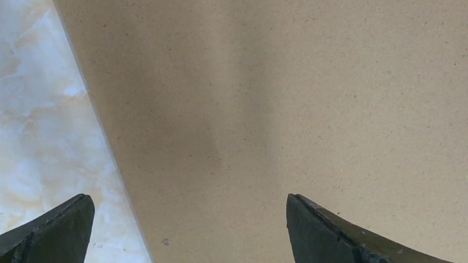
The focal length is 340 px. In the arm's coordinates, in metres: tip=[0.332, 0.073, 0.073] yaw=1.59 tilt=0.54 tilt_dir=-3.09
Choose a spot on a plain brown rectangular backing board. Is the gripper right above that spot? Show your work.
Plain brown rectangular backing board: pixel (314, 82)
Going straight down, the gripper lands at: (191, 158)
Offset right in the picture ≈ 0.067 m
Offset up in the picture ≈ 0.045 m
Picture right, in the arm's axes = (cos(yaw), sin(yaw)) = (cos(1.59), sin(1.59)) = (-0.019, 1.000)
Picture up, in the arm's axes = (-sin(yaw), cos(yaw)) = (-1.000, -0.019)
Move = offset right * picture right + offset up * picture up = 0.067 * (-0.019, 1.000) + 0.045 * (-1.000, -0.019) = (-0.046, 0.066) m
Target = tip + move = (0.332, 0.073) + (-0.046, 0.066) = (0.286, 0.139) m
Length of the move = sqrt((-0.046)^2 + 0.066^2) = 0.080 m
Lined up (within 0.02 m)? 0.080 >= 0.02, so no
